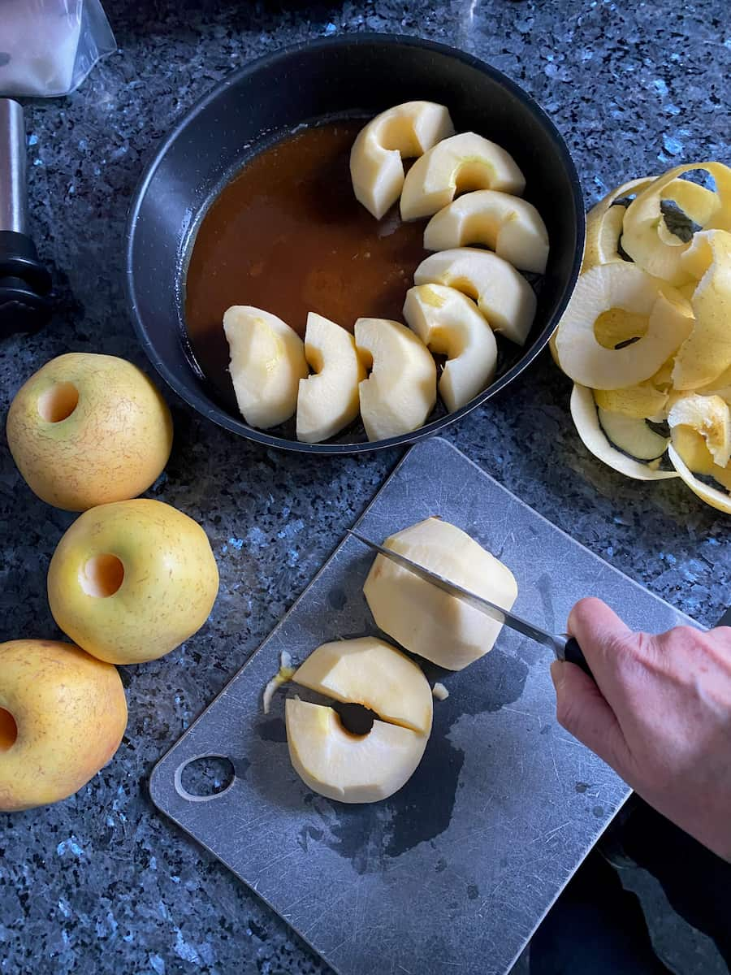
### Is the black frying pan near [313, 101] more than 300 millimeters wide, edge to edge?
no

### the depth at the black frying pan near [313, 101]? Tell me briefly.
Maybe 710 millimeters.

